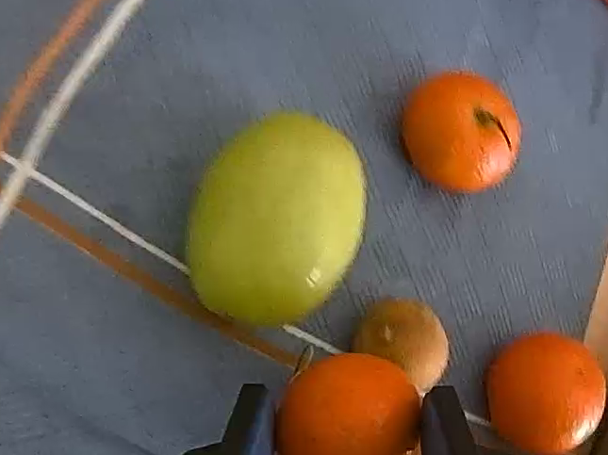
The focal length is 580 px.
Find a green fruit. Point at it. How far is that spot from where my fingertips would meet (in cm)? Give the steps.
Where the fingertips would meet: pixel (338, 397), depth: about 13.1 cm
Green fruit: pixel (281, 203), depth: about 12.3 cm
Forward = object depth - fingertip depth = 12.3 - 13.1 = -0.8 cm
Right of the fingertips: about -1.2 cm
Down from the fingertips: about -4.4 cm
Distance = sqrt(forward^2 + right^2 + down^2) = sqrt((-0.8)^2 + (-1.2)^2 + (-4.4)^2) = 4.6 cm
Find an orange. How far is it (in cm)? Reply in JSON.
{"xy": [349, 415], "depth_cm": 11.3}
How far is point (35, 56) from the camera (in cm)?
12.8
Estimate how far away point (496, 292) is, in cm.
18.8
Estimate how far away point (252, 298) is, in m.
0.125
